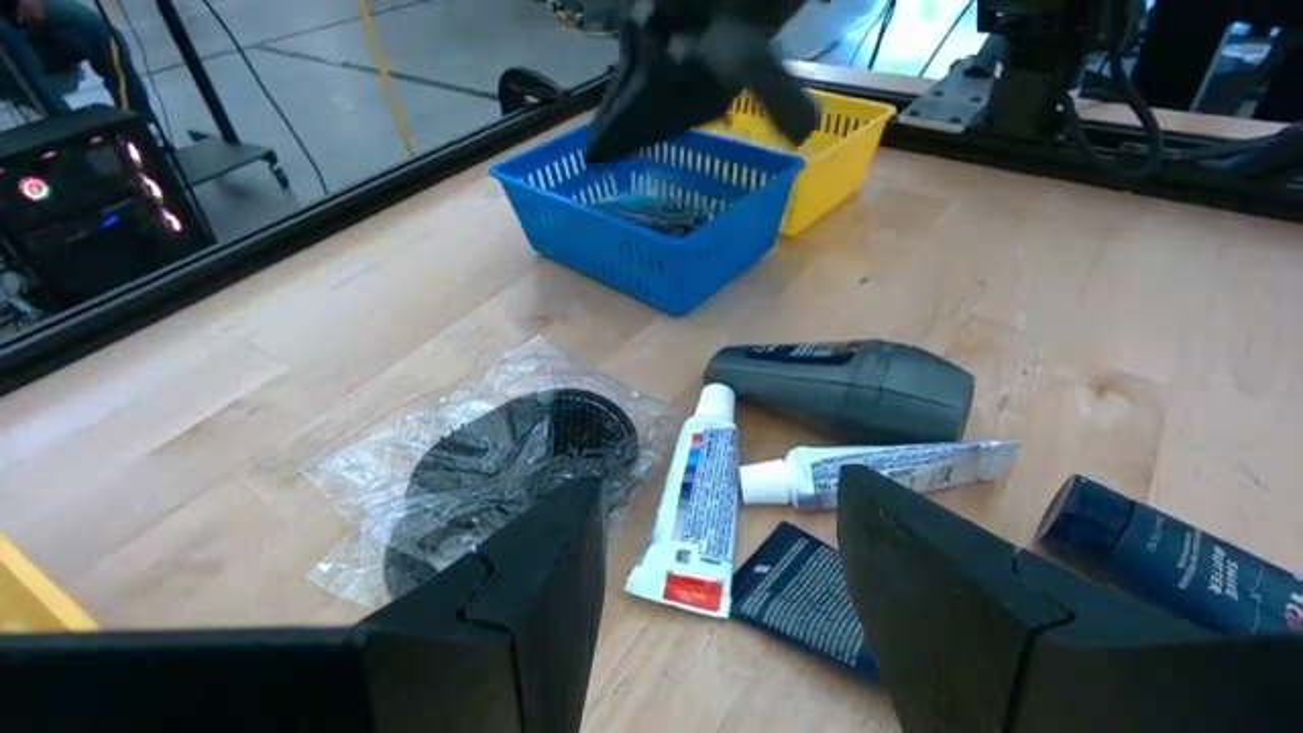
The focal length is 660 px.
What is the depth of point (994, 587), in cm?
6.6
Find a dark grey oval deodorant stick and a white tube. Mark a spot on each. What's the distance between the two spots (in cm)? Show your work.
Dark grey oval deodorant stick: pixel (870, 389), depth ≈ 26.4 cm
White tube: pixel (681, 577), depth ≈ 23.9 cm
Gap in the image plane ≈ 10.2 cm
Depth gap = 26.4 − 23.9 = 2.5 cm
Straight-line distance = √(gap in the image plane² + depth gap²) = √(10.2² + 2.5²) = 10.5 cm
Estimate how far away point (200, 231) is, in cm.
229.6
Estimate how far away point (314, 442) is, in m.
0.311
